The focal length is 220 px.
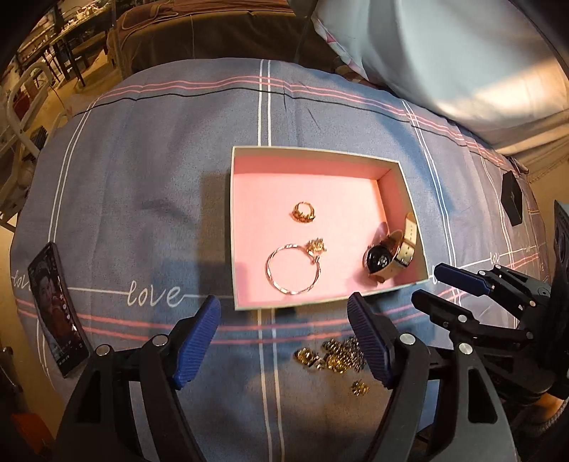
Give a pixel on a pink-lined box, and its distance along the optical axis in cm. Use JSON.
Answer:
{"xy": [245, 227], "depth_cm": 22.2}

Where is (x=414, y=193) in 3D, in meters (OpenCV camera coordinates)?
(0.199, -0.070, 0.286)

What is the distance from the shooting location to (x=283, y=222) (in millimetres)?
232

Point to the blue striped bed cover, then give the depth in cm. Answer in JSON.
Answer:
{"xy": [160, 185], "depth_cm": 21.3}

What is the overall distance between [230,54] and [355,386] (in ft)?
3.70

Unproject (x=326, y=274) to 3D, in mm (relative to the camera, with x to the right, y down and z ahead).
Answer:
(45, 37, 226)

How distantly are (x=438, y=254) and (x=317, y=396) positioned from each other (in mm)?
254

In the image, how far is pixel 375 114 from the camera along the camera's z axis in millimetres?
312

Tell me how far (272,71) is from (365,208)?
27.3 centimetres

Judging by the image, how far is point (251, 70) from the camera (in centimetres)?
27.9

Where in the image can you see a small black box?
(512,197)

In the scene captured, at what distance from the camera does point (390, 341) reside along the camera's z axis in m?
0.07

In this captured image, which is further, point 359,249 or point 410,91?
point 410,91

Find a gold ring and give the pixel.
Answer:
(304, 211)

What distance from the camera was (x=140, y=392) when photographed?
145 millimetres

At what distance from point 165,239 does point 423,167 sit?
402mm

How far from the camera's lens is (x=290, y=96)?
0.29 metres

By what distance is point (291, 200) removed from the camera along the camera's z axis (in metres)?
0.24

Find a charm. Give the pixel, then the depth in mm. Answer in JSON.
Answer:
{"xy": [293, 268], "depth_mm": 220}

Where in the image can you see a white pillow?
(462, 57)

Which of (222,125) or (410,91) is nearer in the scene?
(222,125)

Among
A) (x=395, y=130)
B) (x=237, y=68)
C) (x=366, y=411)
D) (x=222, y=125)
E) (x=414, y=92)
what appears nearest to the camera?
(x=366, y=411)

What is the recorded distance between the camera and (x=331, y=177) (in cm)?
26.1
